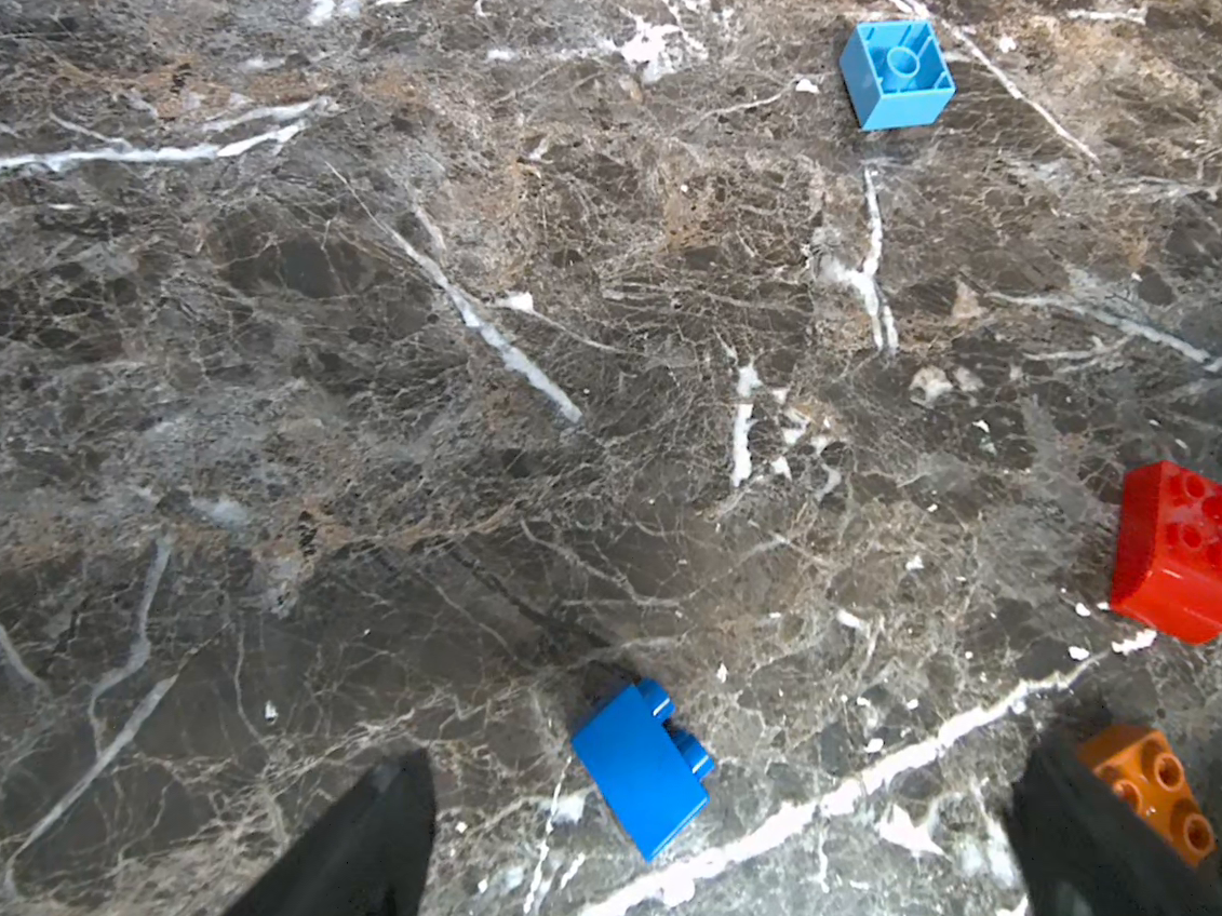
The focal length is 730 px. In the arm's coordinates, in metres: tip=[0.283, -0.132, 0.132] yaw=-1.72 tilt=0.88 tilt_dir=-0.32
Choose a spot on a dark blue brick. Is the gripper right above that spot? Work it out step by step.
Dark blue brick: pixel (643, 771)
Where the gripper would land: (639, 739)
Gap right in the picture ≈ 0.001 m
Gap up in the picture ≈ -0.007 m
Picture right, in the arm's axes = (cos(yaw), sin(yaw)) = (cos(-1.72), sin(-1.72)) = (-0.149, -0.989)
Picture up, in the arm's axes = (-sin(yaw), cos(yaw)) = (0.989, -0.149)
Move = gap right × picture right + gap up × picture up = 0.001 × (-0.149, -0.989) + (-0.007) × (0.989, -0.149) = (-0.007, 0.000) m
Target = tip + move = (0.283, -0.132) + (-0.007, 0.000) = (0.276, -0.132) m
Distance to move = √((-0.007)² + 0.000²) = 0.007 m
Lined up (within 0.02 m)? 0.007 < 0.02, so yes
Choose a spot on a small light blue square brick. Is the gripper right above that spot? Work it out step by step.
Small light blue square brick: pixel (898, 72)
Where the gripper would land: (639, 739)
Gap right in the picture ≈ 0.089 m
Gap up in the picture ≈ 0.210 m
Picture right, in the arm's axes = (cos(yaw), sin(yaw)) = (cos(-1.72), sin(-1.72)) = (-0.149, -0.989)
Picture up, in the arm's axes = (-sin(yaw), cos(yaw)) = (0.989, -0.149)
Move = gap right × picture right + gap up × picture up = 0.089 × (-0.149, -0.989) + 0.210 × (0.989, -0.149) = (0.194, -0.119) m
Target = tip + move = (0.283, -0.132) + (0.194, -0.119) = (0.477, -0.251) m
Distance to move = √(0.194² + (-0.119)²) = 0.228 m
Lined up (within 0.02 m)? 0.228 ≥ 0.02, so no
